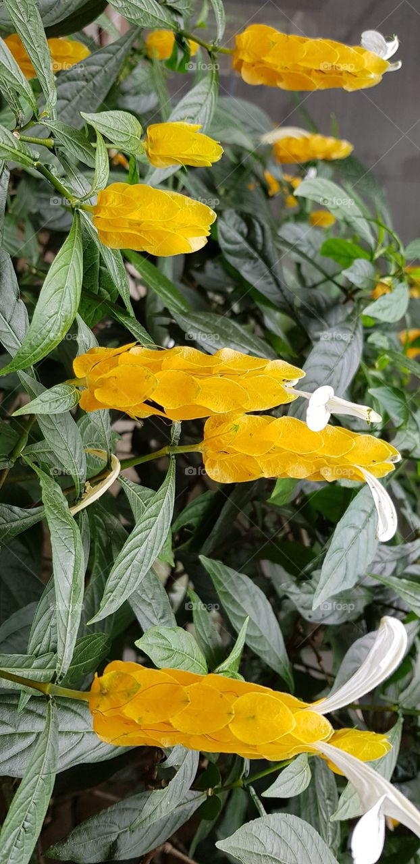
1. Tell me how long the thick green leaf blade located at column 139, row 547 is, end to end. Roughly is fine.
7 cm
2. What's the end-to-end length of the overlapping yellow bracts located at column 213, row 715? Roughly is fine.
11 cm
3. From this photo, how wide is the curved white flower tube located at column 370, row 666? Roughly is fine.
1 cm
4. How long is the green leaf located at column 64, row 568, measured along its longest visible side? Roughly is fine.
7 cm
